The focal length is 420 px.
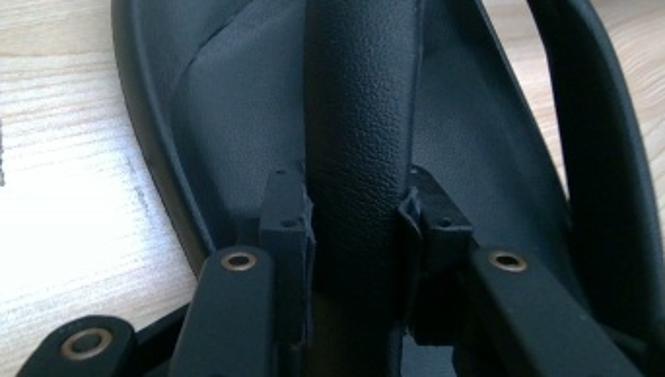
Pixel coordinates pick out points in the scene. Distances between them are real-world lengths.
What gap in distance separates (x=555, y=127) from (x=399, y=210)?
0.451 feet

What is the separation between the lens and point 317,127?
89 mm

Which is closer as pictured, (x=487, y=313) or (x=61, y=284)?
(x=487, y=313)

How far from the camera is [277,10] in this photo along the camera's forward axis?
12.5 centimetres

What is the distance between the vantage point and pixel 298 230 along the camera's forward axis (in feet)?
0.245

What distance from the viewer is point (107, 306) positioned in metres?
0.116

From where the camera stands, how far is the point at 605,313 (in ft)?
0.570

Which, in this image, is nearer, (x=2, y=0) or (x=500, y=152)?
(x=2, y=0)

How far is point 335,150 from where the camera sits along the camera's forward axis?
0.088 metres

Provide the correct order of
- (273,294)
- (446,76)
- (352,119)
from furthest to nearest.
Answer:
(446,76)
(352,119)
(273,294)

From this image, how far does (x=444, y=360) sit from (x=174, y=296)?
3.30 inches

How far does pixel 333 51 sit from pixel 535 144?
4.88 inches

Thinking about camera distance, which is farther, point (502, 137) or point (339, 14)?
point (502, 137)

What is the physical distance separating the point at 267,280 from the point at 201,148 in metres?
0.050

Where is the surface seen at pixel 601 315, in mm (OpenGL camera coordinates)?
(107, -51, -174)

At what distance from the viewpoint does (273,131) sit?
11.9cm

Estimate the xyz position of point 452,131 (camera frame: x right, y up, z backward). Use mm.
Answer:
(45, 22, -165)

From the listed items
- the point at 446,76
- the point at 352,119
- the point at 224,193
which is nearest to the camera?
the point at 352,119

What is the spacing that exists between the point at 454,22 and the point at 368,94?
11.2cm

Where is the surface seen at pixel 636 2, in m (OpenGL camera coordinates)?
(0.161, 0.098, -0.234)

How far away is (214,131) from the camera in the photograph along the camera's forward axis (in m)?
0.110

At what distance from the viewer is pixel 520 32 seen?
19.9cm
